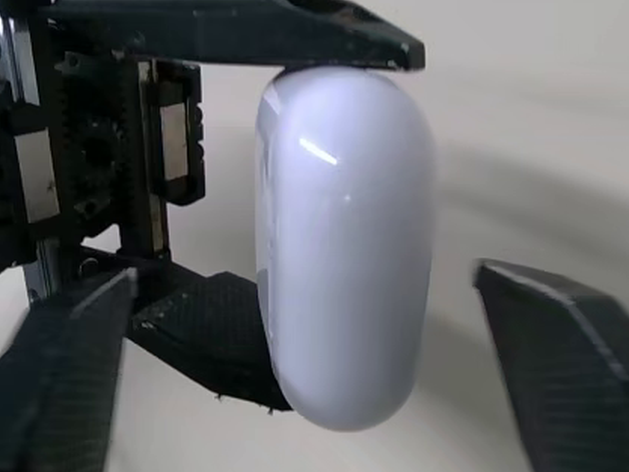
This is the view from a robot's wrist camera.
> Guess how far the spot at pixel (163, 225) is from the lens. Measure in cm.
15.1 cm.
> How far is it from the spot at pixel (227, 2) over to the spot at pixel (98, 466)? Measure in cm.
7.0 cm.
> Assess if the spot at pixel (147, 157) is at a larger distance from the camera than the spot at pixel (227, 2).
Yes.
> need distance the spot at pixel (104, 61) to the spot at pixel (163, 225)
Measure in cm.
4.4 cm.
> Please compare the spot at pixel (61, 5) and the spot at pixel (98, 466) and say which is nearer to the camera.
The spot at pixel (98, 466).
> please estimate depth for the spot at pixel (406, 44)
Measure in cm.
7.9 cm.
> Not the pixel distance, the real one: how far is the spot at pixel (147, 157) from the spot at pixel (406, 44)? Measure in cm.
8.2 cm.
